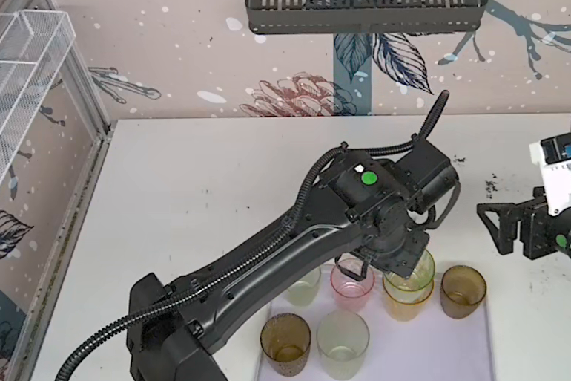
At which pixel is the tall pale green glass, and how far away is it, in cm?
(342, 334), 81.4 cm
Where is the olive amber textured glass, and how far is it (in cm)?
(286, 342), 87.5 cm
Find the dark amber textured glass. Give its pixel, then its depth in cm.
(463, 288), 91.8 cm
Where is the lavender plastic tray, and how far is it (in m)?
(430, 373), 0.865 m
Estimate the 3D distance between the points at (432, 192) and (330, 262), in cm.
15.4
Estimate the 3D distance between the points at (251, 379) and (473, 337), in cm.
37.3
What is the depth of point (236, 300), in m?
0.468
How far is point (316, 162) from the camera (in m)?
0.545
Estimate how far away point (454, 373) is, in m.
0.860
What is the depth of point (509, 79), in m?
1.197
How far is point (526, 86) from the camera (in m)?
1.212
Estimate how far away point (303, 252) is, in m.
0.494
